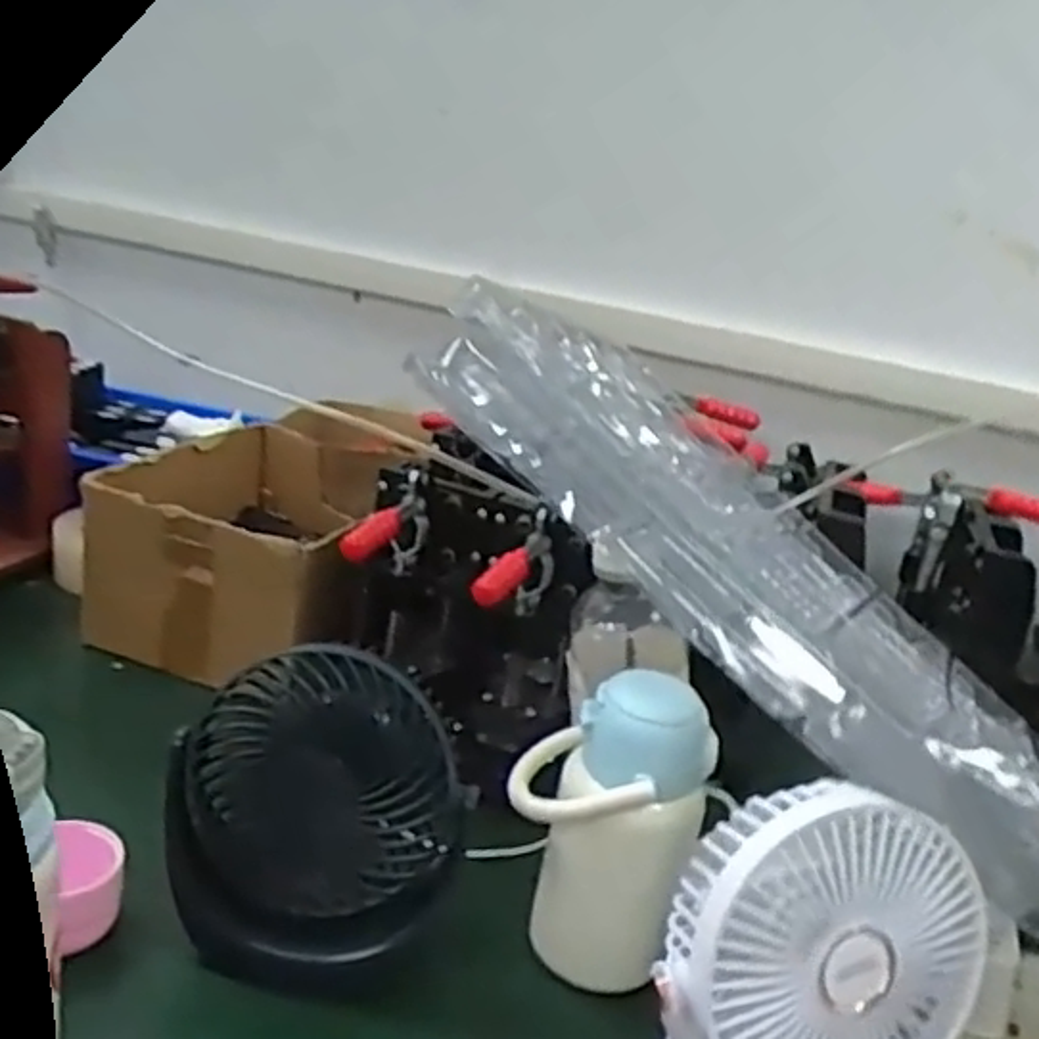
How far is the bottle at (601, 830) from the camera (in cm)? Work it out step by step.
Edges: (661, 671), (556, 976)
Physical size ≈ 18.7 cm
Size in pixels = √((661 - 556)² + (976 - 671)²) = 323 px
Focal length ≈ 1060 px
Distance from the camera = focal length · physical size / size in pixels = 1060 · 18.7 / 323 = 61.4 cm
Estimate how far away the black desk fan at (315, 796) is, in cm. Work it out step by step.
Edges: (315, 643), (315, 991)
Physical size ≈ 19.3 cm
Size in pixels = 991 - 643 = 348 px
Distance from the camera = focal length · physical size / size in pixels = 1060 · 19.3 / 348 = 58.8 cm
